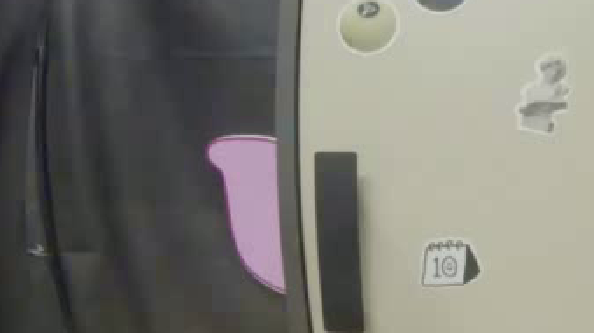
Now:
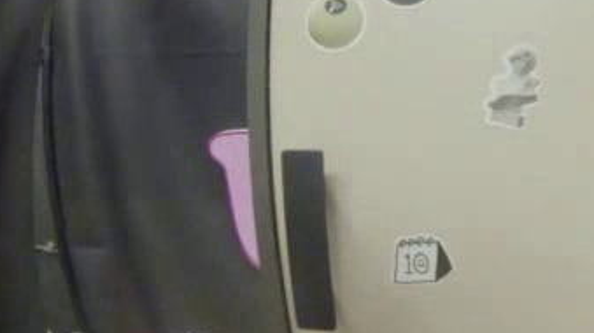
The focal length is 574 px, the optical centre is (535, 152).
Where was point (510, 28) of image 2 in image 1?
[541, 37]
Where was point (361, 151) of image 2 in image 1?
[391, 154]
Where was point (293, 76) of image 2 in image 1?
[324, 78]
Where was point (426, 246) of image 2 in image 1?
[455, 249]
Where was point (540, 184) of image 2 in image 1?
[568, 189]
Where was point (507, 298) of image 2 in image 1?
[532, 300]
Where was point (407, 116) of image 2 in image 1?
[439, 120]
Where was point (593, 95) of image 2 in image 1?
out of view
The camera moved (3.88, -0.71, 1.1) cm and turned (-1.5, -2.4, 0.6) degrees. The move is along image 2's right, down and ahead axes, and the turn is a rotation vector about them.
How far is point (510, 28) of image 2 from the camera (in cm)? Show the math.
Match in image 1: (541, 37)
Lens distortion: too large to triangulate
Estimated depth: about 40.1 cm
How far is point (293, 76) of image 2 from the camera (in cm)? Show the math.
Match in image 1: (324, 78)
Lens distortion: too large to triangulate
Estimated depth: about 39.5 cm
